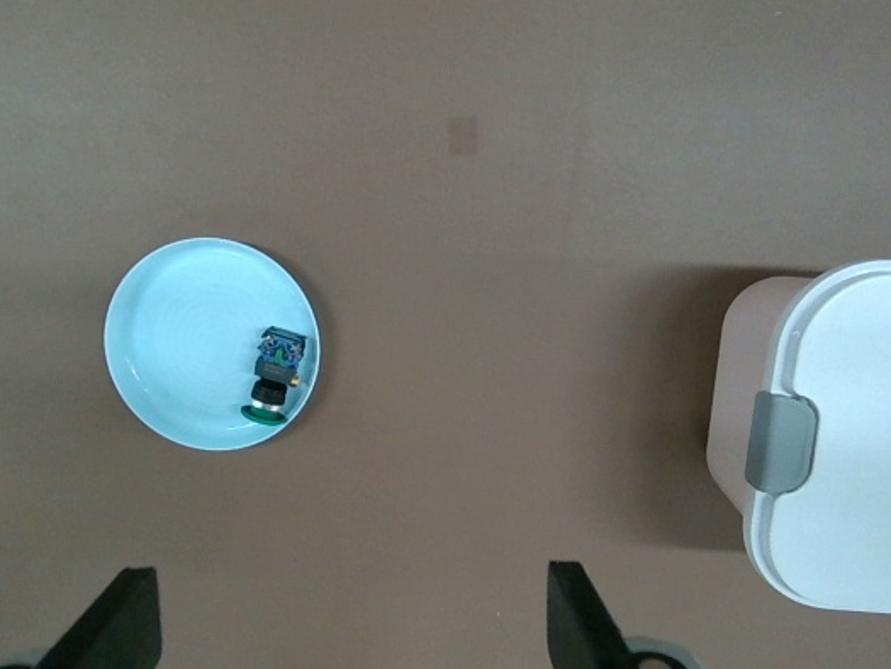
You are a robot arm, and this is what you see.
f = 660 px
(1) How much up or down, in end-effector terms, separates the jaws' aim from the light blue plate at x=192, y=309? No need to be exact.
Solution: up 41 mm
(2) In the approach direction, what's the distance between the fingertips and the light blue plate? No need to be exact.
Solution: roughly 409 mm
(3) Quick one: is the light blue plate leftward of the tool tip?
Solution: yes
